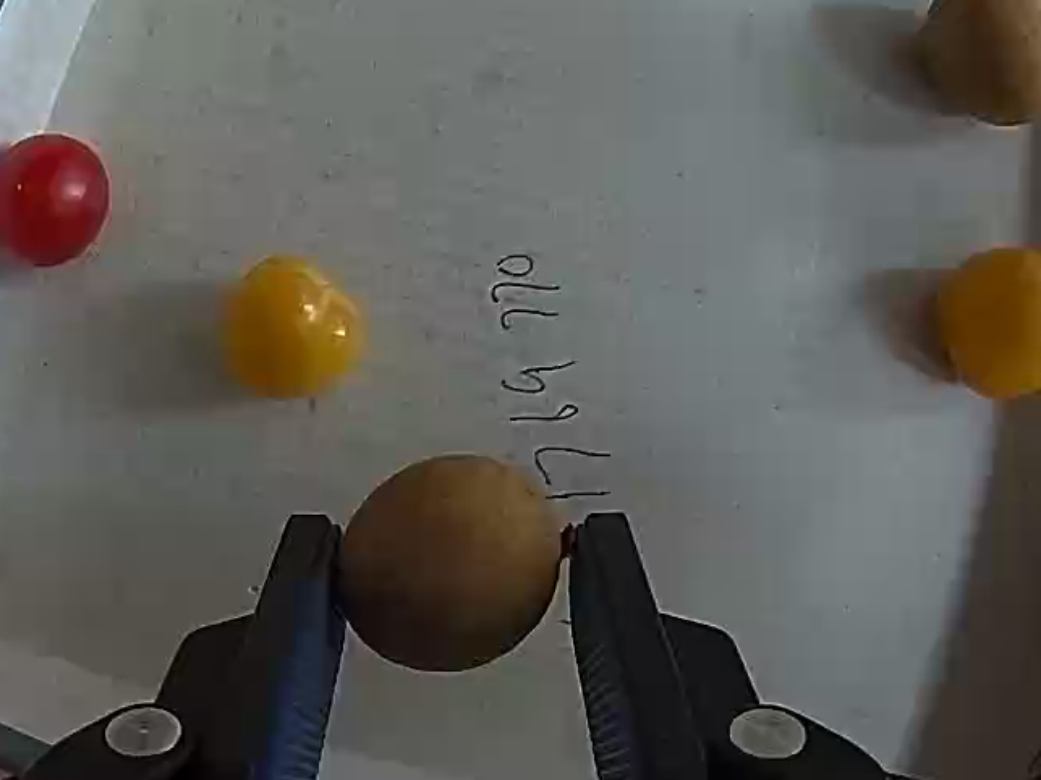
If the photo were read like a map with north at the top, which of the yellow fruit at (1011, 316) or the brown kiwi-like fruit at (452, 542) would be further south? Answer in JSON.
Answer:
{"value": "the brown kiwi-like fruit"}
Suppose the picture is spun 180°: on which side of the yellow fruit at (1011, 316) does the brown kiwi-like fruit at (452, 542) land, left or right? Answer in JSON.
Answer:
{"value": "right"}
Is a small rightward camera yaw a good way to centre the yellow fruit at (1011, 316)? Answer in JSON.
Answer:
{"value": "yes"}
If something were placed exactly halfway between the red cherry tomato at (39, 185) and the brown kiwi-like fruit at (452, 542), would it appear to the right of the red cherry tomato at (39, 185)? Answer in JSON.
Answer:
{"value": "yes"}
If the red cherry tomato at (39, 185) swapped spots with whatever lies at the centre of the frame, would the red cherry tomato at (39, 185) head right or left? Answer in JSON.
Answer:
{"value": "right"}
